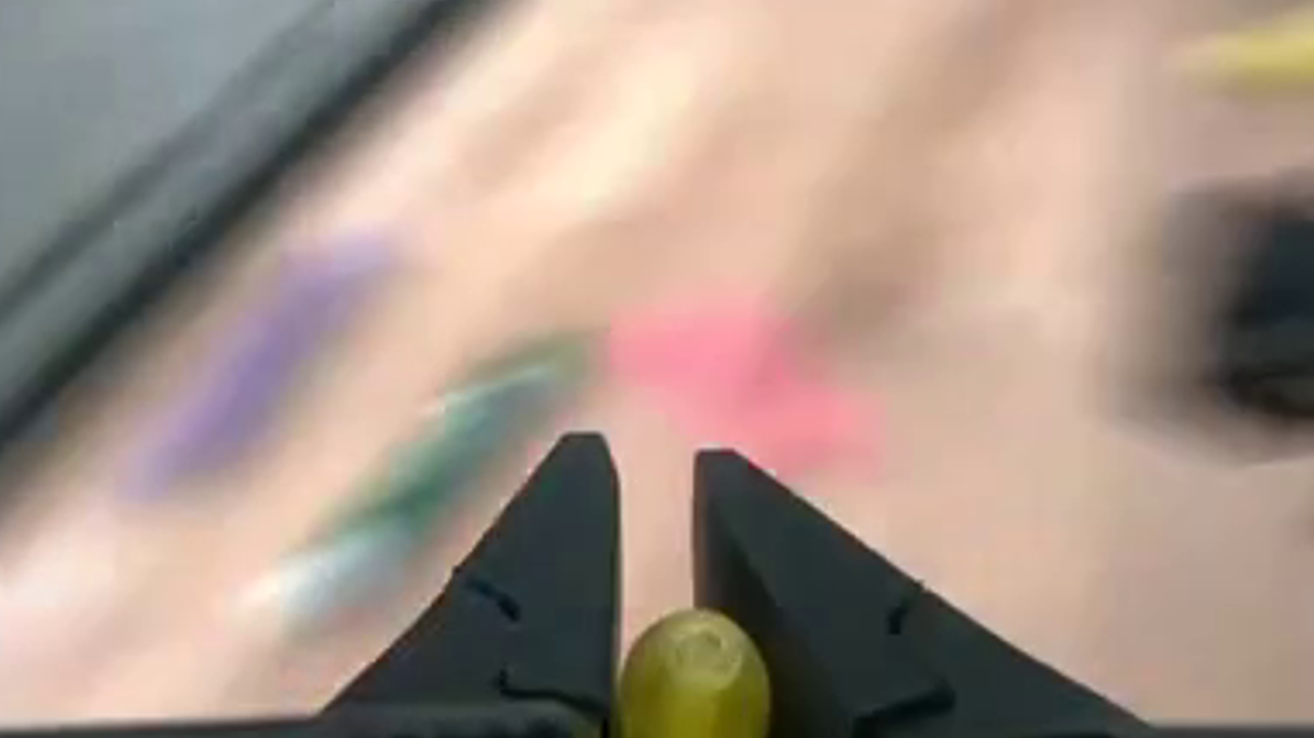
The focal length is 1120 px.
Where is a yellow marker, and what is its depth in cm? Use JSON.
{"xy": [698, 681], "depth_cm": 7.7}
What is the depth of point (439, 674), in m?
0.064
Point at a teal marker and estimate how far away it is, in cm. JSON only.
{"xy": [353, 560], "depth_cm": 34.6}
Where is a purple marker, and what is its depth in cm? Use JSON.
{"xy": [329, 277], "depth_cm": 43.8}
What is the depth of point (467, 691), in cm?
6.2
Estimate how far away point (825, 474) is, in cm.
35.3
